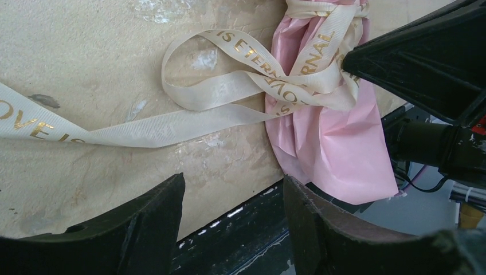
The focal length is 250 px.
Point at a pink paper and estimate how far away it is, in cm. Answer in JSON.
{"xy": [326, 140], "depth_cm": 21.7}
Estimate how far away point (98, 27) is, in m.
0.156
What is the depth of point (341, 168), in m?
0.216
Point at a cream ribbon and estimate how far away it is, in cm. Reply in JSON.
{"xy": [318, 85], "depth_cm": 18.5}
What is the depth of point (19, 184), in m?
0.148
